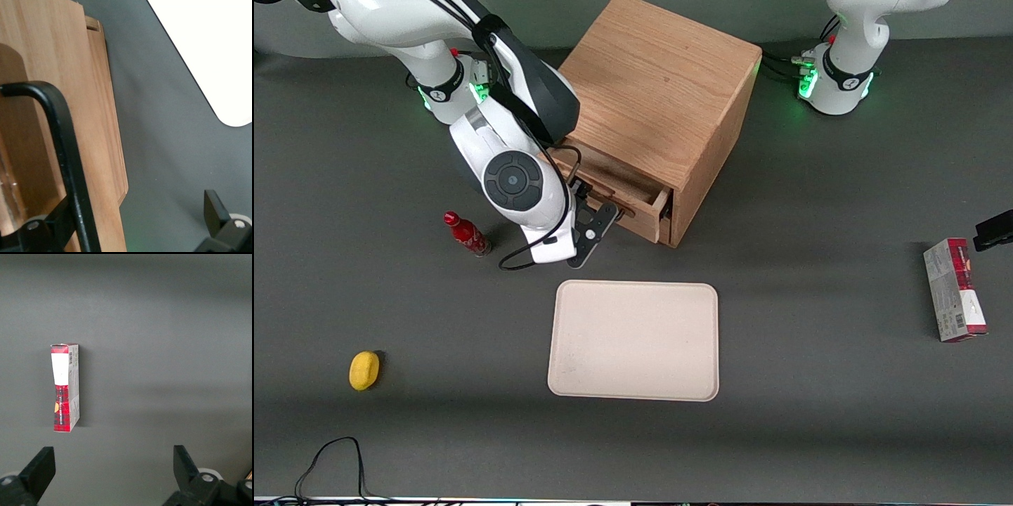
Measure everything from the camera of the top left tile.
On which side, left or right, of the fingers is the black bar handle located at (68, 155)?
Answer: left
